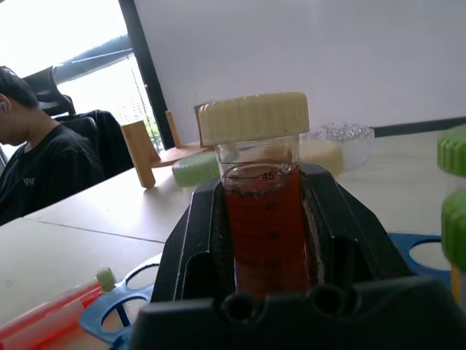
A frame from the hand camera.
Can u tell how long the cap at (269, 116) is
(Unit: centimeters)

~3.2cm

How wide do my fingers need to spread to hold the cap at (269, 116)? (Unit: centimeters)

~1.2cm

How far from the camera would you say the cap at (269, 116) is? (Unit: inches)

~3.0in

